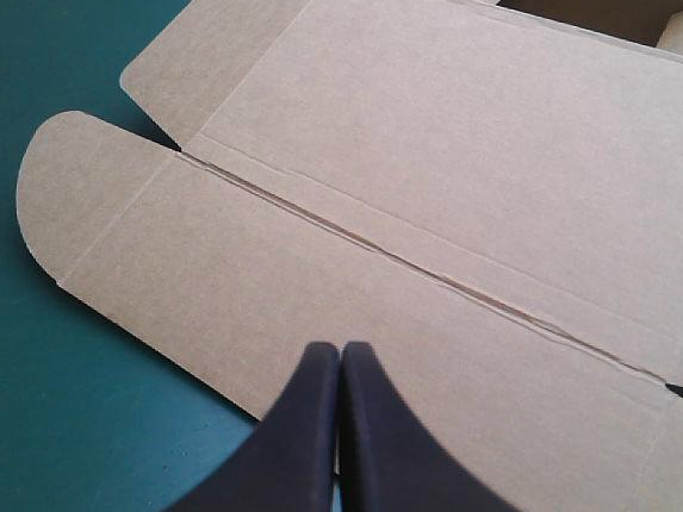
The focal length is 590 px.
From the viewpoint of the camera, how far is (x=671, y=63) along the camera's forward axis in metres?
0.322

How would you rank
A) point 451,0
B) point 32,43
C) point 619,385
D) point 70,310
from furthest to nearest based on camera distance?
1. point 32,43
2. point 451,0
3. point 70,310
4. point 619,385

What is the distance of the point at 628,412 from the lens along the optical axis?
248 mm

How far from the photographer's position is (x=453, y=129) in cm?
32.4

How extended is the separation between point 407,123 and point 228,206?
11.0cm

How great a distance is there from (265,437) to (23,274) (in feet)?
0.951

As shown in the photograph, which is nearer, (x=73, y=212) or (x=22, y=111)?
(x=73, y=212)

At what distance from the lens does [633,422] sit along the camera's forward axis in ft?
0.809

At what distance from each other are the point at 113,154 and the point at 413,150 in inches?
6.88

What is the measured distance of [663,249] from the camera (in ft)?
0.917

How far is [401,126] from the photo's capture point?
0.329 meters

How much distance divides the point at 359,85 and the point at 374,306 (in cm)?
14.2

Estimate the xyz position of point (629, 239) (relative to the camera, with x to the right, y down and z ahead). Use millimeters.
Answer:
(137, -8, 284)

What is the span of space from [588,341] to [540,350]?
0.070ft

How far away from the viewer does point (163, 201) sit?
323 millimetres

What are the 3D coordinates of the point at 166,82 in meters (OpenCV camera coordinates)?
(-0.112, -0.111, 0.373)

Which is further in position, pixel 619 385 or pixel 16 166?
pixel 16 166

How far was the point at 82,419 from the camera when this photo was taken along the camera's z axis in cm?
26.9

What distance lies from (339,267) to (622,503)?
0.152m

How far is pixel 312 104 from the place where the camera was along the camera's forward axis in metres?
0.344

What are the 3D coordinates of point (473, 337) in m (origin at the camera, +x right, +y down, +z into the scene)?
(0.059, 0.037, 0.269)

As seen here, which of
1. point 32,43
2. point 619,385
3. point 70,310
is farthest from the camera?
point 32,43
